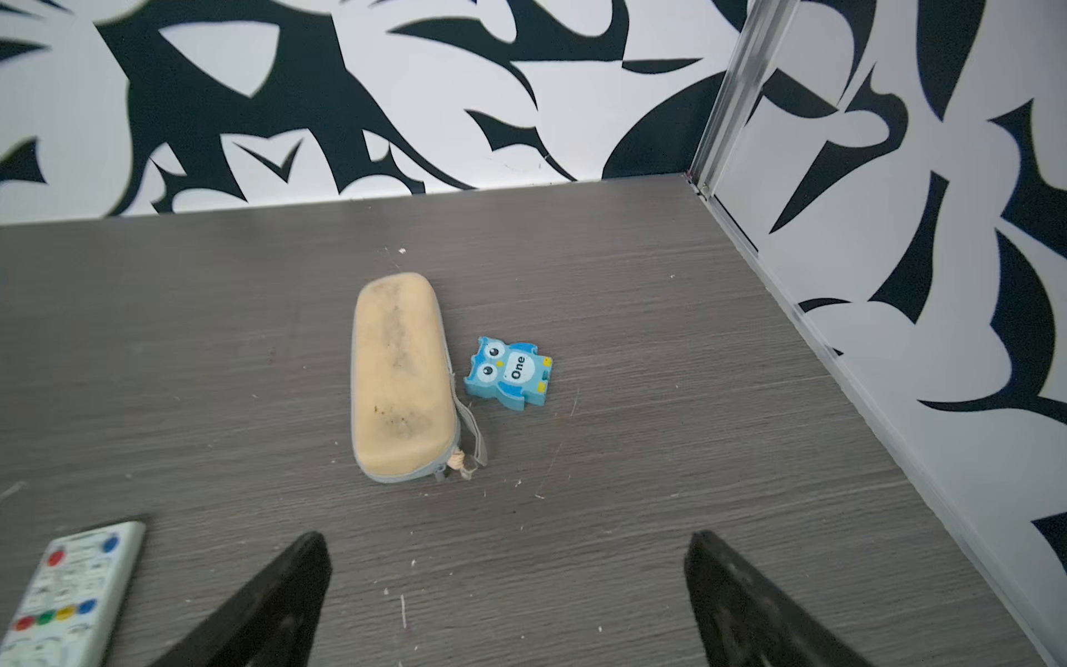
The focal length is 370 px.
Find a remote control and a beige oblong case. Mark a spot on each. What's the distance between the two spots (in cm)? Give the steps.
Remote control: pixel (72, 601), depth ≈ 22.7 cm
Beige oblong case: pixel (405, 404), depth ≈ 26.9 cm
Gap across the image ≈ 22.0 cm
Depth gap = 26.9 - 22.7 = 4.2 cm
Total distance = √(gap across the image² + depth gap²) = √(22.0² + 4.2²) = 22.4 cm
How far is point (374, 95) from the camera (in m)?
0.451
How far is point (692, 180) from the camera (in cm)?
56.6
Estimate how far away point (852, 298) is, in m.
0.382
